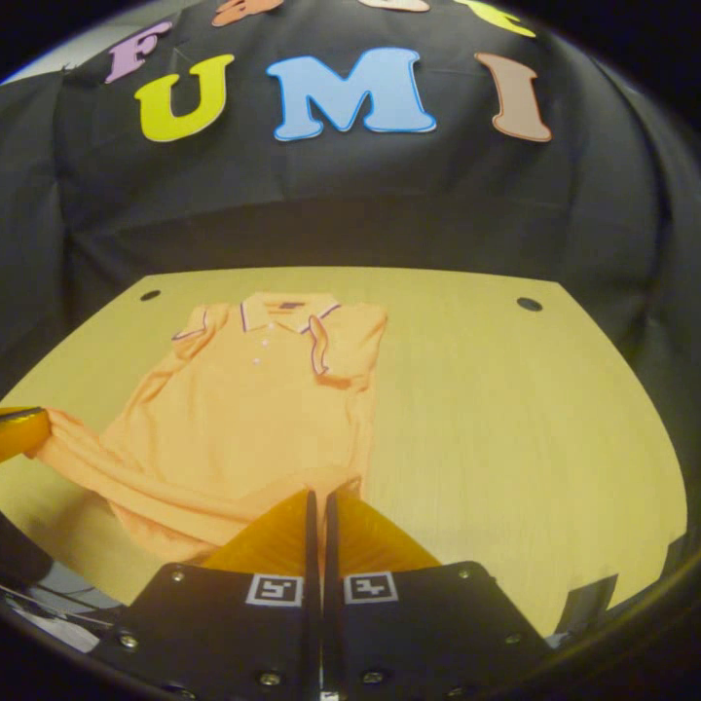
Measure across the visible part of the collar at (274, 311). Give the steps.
Actual span ≈ 15.6 cm
Opposite edges: (240, 311), (328, 313)
Span in the image = √((328 - 240)² + (313 - 311)²) = 88 px
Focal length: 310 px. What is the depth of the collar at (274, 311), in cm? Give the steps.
Depth = focal length · actual span / span in the image = 310 · 15.6 / 88 = 55.0 cm
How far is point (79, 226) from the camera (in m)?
0.69
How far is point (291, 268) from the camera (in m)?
0.72
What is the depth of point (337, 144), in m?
0.51
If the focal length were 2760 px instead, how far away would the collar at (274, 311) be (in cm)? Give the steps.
Depth = focal length · actual span / span in the image = 2760 · 15.6 / 88 = 489.3 cm
